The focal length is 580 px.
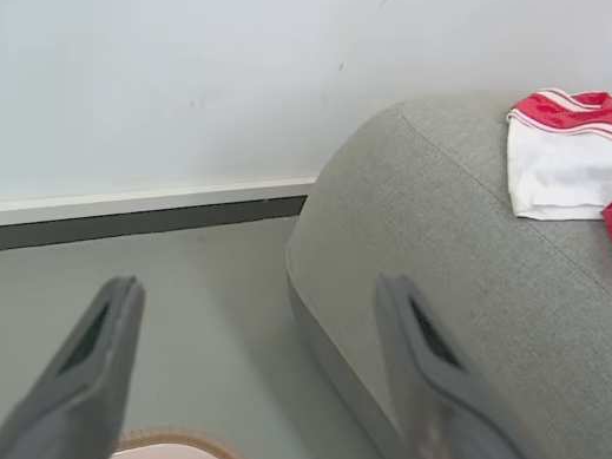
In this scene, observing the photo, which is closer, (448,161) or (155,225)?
(448,161)

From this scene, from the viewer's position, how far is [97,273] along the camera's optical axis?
27.51 inches

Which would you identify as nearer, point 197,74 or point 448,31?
point 197,74

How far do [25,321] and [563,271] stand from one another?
0.530 metres

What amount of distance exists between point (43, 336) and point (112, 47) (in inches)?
12.64

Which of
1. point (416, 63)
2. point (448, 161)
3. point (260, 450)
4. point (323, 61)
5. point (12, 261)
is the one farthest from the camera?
point (416, 63)

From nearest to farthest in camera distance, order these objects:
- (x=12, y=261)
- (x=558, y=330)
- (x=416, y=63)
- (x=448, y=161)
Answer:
(x=558, y=330) → (x=448, y=161) → (x=12, y=261) → (x=416, y=63)

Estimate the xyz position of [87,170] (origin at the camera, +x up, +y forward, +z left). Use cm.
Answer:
(7.2, 67.3, 26.3)

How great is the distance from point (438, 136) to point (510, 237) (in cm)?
12.0

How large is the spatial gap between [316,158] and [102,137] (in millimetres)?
344

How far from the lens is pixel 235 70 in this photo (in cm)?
69.8

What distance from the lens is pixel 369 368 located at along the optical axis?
556 millimetres

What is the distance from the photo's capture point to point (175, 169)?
29.46 inches

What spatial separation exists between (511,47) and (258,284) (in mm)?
560

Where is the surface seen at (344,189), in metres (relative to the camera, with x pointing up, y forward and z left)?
(0.039, 0.567, -0.037)

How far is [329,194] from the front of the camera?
0.584m

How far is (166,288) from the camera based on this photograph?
719mm

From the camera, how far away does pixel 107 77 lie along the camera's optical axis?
61.2 cm

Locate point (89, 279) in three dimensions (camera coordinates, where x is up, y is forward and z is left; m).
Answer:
(-0.061, 0.684, 0.267)

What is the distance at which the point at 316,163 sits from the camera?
35.34 inches

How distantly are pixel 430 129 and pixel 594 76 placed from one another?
779mm

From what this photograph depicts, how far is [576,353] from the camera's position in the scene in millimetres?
407

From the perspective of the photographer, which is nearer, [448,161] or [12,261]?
[448,161]
